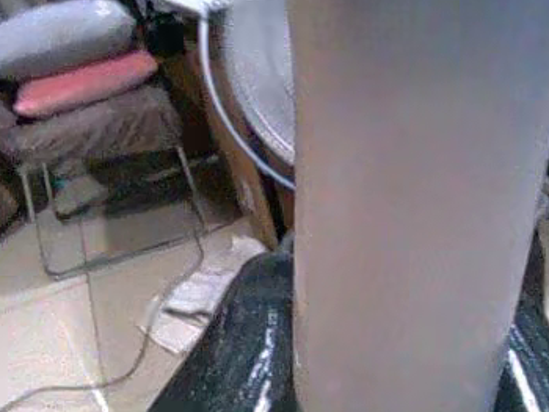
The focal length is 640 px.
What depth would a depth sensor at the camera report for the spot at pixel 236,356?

6.2 centimetres

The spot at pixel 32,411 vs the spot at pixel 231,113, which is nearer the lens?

the spot at pixel 231,113

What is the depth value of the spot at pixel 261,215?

125.4 centimetres

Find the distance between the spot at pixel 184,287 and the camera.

132.4 centimetres

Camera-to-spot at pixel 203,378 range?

6.3 centimetres

